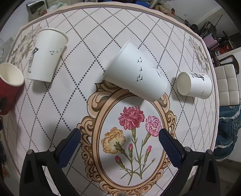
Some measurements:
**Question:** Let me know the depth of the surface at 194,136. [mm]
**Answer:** The camera sees the surface at 194,136 at a depth of 209 mm.

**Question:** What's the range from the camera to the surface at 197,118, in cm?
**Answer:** The camera sees the surface at 197,118 at a depth of 21.3 cm.

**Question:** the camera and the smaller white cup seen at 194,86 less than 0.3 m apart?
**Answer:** yes

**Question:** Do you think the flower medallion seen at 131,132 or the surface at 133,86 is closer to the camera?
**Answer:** The nearer to the camera, of the flower medallion seen at 131,132 and the surface at 133,86, is the surface at 133,86.

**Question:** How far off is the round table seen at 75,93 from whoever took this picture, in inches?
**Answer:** Looking through the camera, the round table seen at 75,93 is about 6.1 in away.

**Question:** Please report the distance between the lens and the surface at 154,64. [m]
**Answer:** The surface at 154,64 lies at roughly 0.186 m from the camera.

